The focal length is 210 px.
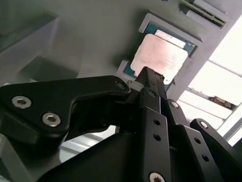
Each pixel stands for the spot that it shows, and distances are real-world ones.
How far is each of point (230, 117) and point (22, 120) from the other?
0.237 meters

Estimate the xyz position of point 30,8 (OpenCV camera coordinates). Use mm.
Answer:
(-82, -74, 191)

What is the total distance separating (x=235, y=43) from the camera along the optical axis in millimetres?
194

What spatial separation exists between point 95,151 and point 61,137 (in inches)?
0.54

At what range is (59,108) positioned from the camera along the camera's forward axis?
0.081 meters

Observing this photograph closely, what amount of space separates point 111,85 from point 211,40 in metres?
0.124

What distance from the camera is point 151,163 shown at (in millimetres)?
70

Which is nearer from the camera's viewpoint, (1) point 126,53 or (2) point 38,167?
(2) point 38,167

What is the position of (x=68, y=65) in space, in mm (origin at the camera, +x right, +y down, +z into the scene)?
(-53, -26, 216)

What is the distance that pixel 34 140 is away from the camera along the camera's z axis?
69mm

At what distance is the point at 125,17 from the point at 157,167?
0.149m

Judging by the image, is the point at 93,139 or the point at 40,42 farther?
the point at 93,139

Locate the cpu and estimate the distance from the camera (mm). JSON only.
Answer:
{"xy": [159, 56], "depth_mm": 186}

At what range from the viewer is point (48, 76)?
0.226 meters

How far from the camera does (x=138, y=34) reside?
193 millimetres

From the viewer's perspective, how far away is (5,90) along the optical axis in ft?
0.255

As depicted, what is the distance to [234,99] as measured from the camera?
0.225 m

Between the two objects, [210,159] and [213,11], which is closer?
[210,159]
